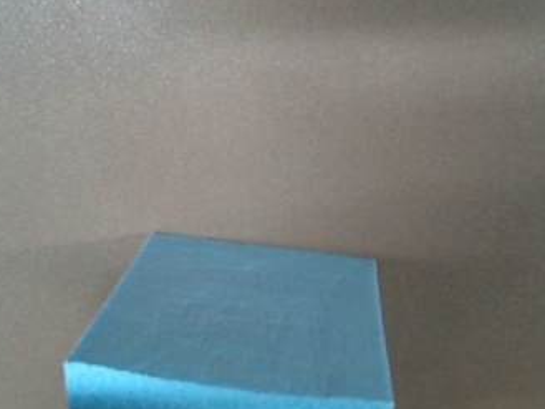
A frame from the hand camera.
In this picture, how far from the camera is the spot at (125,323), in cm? Roughly 12.4 cm
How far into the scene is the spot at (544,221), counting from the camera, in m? Roughly 0.153 m
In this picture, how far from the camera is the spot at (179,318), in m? Roughly 0.127 m
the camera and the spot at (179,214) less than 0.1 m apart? No
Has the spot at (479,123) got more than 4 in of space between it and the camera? Yes
